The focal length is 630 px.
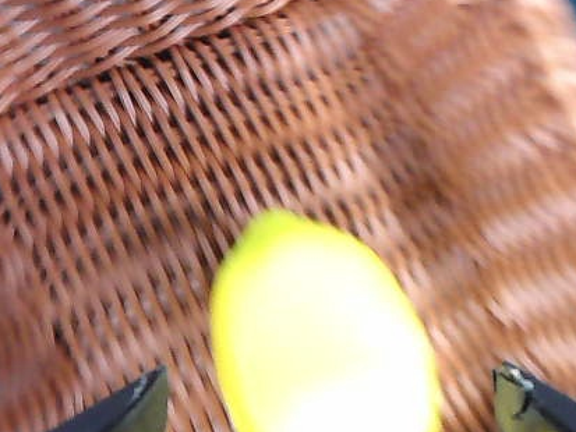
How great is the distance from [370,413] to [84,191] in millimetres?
119

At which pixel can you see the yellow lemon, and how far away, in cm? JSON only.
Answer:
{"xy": [328, 371], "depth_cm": 15.3}

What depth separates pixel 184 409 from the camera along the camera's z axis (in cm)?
20.2

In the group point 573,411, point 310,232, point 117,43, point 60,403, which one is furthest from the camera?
point 117,43

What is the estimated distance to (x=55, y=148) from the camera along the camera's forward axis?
21.4cm

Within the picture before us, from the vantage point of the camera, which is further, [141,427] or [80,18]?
[80,18]

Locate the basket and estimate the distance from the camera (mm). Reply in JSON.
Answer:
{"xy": [155, 133], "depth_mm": 217}

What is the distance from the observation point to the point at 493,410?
0.680 feet

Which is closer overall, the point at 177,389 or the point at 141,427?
the point at 141,427

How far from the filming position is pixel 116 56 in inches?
8.54

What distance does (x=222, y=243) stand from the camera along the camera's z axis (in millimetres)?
211

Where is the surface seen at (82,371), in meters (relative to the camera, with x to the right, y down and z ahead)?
(-0.064, 0.049, 0.201)

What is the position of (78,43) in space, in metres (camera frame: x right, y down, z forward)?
(-0.065, -0.054, 0.209)

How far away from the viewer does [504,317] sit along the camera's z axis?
0.677ft

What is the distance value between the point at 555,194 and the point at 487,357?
0.064m

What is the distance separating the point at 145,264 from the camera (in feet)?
0.686

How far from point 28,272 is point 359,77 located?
0.126 metres

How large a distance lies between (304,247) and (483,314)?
0.269 feet

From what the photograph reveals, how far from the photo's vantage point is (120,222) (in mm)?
211
